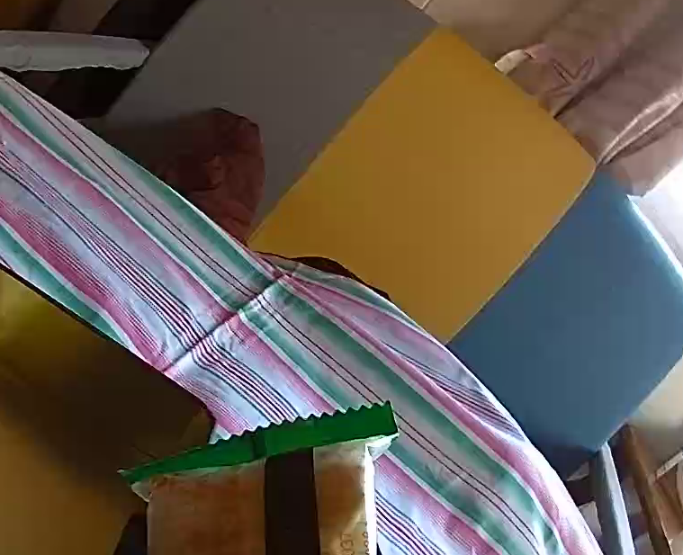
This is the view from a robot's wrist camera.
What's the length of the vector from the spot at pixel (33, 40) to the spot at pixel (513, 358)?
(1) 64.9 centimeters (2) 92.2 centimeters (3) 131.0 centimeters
(2)
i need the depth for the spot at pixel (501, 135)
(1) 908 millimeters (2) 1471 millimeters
(1)
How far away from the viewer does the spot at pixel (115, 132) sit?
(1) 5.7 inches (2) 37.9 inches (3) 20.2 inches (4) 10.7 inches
(2)
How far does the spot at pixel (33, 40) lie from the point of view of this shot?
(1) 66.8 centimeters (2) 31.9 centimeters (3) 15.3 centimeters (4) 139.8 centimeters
(1)
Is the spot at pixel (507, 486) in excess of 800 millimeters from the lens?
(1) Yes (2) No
(2)
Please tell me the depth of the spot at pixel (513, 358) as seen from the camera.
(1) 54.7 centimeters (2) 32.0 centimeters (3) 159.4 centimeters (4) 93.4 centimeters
(4)
